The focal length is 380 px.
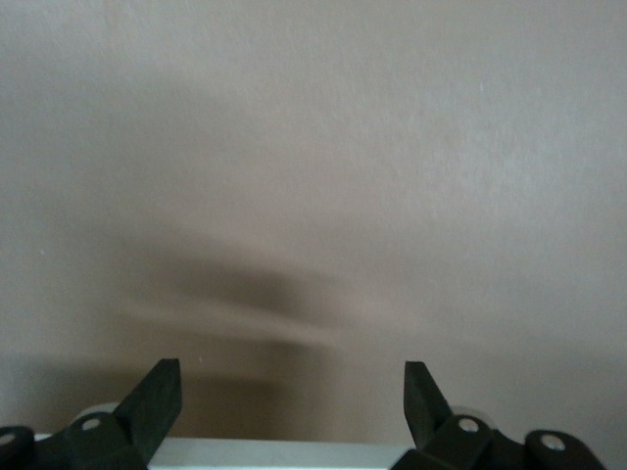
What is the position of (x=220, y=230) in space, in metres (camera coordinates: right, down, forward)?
(-0.048, -0.004, 0.192)

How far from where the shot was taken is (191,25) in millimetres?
165

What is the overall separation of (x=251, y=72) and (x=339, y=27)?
0.044 metres

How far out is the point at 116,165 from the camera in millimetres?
179

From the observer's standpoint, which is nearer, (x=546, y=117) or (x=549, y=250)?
(x=546, y=117)

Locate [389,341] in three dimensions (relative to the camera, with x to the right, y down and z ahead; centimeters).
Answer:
(4.2, 5.8, 21.7)

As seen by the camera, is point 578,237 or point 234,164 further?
point 578,237

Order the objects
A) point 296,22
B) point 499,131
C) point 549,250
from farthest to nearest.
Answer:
point 549,250
point 499,131
point 296,22

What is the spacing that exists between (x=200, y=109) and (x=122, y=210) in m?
0.063

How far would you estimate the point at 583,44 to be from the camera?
0.179 metres

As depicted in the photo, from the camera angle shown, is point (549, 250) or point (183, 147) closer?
point (183, 147)

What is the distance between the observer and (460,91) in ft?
0.593

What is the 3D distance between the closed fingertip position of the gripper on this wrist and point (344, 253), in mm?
70

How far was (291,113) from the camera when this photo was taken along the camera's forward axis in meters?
0.178

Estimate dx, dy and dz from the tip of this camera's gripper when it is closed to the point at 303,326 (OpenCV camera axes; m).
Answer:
(0.003, -0.014, 0.046)

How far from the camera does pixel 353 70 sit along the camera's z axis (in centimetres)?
17.5

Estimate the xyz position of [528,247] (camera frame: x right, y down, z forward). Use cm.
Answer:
(11.6, 0.4, 20.7)

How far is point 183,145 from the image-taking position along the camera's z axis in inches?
7.04

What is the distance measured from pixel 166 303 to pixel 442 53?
7.29 inches

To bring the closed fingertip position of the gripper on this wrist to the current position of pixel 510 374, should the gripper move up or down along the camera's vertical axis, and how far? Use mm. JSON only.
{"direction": "down", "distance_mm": 20}

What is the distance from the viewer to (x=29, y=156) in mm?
175

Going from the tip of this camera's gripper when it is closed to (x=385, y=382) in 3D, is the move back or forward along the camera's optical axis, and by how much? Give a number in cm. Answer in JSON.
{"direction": "forward", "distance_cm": 6.1}

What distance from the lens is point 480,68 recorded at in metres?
0.178

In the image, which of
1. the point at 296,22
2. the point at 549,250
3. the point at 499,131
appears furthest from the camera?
the point at 549,250

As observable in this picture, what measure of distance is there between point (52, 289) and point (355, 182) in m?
0.165

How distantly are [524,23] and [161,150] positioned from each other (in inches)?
7.07

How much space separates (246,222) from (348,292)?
0.066 meters
